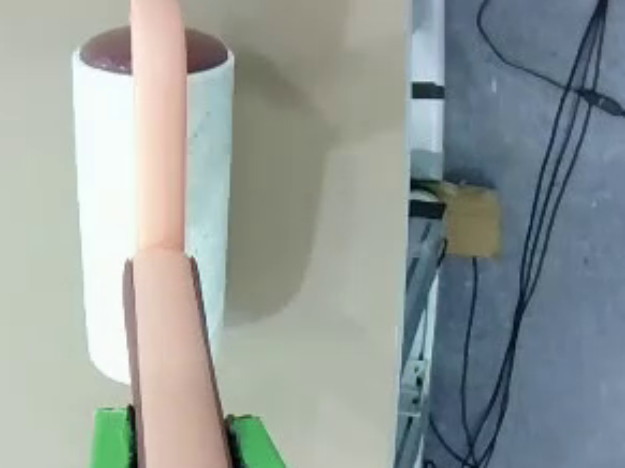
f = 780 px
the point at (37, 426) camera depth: 33.9 cm
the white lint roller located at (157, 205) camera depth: 17.9 cm
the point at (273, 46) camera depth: 24.4 cm
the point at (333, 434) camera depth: 29.4 cm
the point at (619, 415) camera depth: 121.3 cm
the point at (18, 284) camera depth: 31.0 cm
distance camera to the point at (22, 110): 27.8 cm
